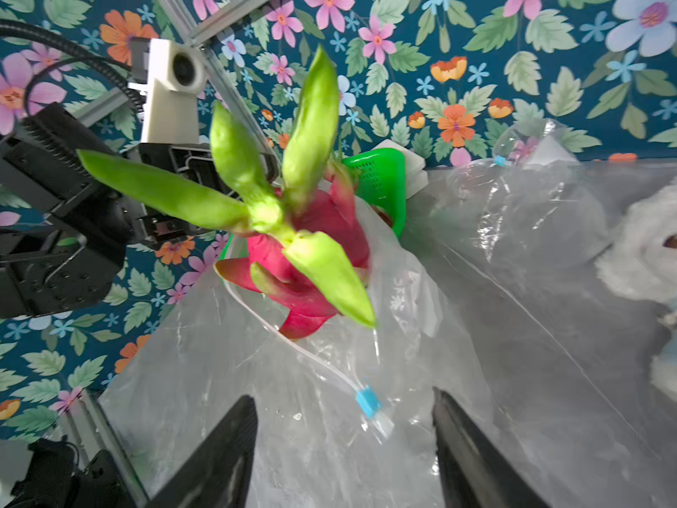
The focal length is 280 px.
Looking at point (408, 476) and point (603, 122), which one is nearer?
point (408, 476)

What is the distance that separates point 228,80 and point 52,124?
66.0 centimetres

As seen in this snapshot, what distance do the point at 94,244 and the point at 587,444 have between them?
479 millimetres

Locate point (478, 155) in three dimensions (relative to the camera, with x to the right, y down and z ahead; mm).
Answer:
(285, -188, 575)

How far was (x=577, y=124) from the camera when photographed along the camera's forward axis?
17.78 inches

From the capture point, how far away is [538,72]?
0.429 metres

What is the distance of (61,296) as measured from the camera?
9.70 inches

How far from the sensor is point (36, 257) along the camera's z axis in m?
0.231

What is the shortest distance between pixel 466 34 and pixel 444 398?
0.534 m

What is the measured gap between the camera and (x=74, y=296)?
0.250 meters

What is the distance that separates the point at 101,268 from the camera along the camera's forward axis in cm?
24.9

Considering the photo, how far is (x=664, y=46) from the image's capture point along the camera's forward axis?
345mm

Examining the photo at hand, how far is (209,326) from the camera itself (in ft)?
2.010

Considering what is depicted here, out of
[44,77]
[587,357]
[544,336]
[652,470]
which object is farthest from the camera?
[44,77]

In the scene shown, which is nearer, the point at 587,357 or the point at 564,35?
the point at 587,357

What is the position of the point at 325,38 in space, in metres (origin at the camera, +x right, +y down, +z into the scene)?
(-0.025, -0.400, 0.555)

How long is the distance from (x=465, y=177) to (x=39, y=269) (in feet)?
2.023
